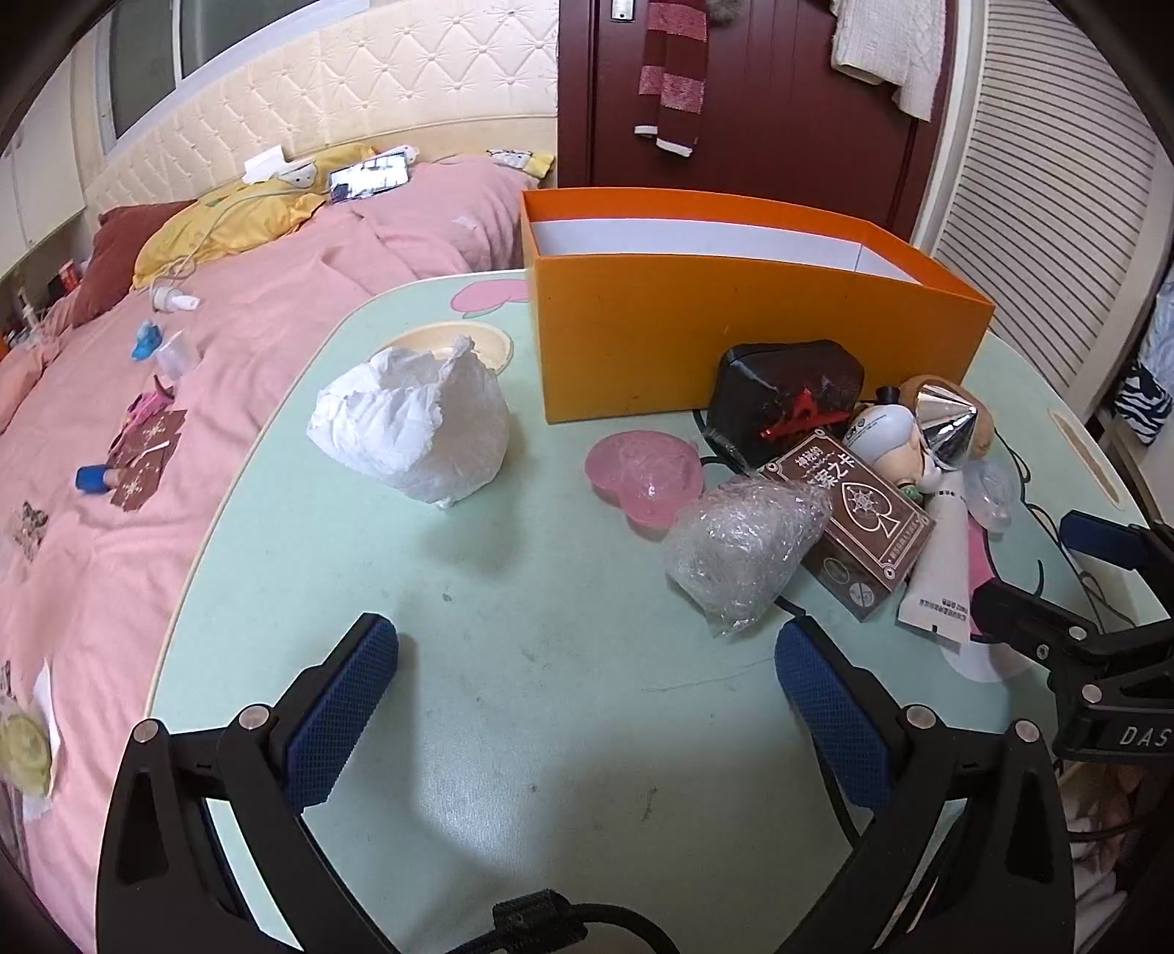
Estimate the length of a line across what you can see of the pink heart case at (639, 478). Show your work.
Real size ≈ 3.1 cm
Edges: (615, 507), (676, 436)
Size in the image = sqrt((676 - 615)^2 + (507 - 436)^2) = 94 px
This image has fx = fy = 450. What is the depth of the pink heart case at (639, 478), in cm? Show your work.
Distance = focal length * real size / size in the image = 450 * 3.1 / 94 = 14.8 cm
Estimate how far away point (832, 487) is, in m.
0.122
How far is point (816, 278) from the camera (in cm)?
13.1
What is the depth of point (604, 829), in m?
0.083
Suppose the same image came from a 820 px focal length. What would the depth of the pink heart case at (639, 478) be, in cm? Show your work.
Distance = focal length * real size / size in the image = 820 * 3.1 / 94 = 27.0 cm
